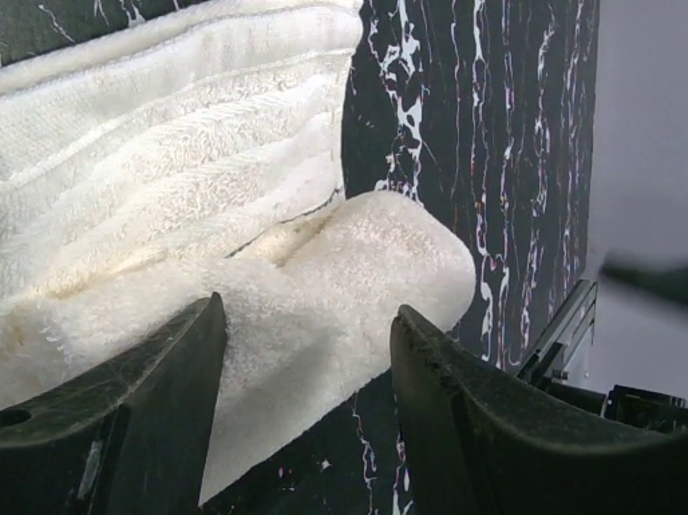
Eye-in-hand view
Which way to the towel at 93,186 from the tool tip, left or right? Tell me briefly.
left
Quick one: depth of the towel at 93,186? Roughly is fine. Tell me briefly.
I'd estimate 13 cm.
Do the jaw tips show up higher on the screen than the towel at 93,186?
No.
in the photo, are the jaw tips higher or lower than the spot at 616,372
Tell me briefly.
In the photo, the jaw tips appear higher than the spot at 616,372.
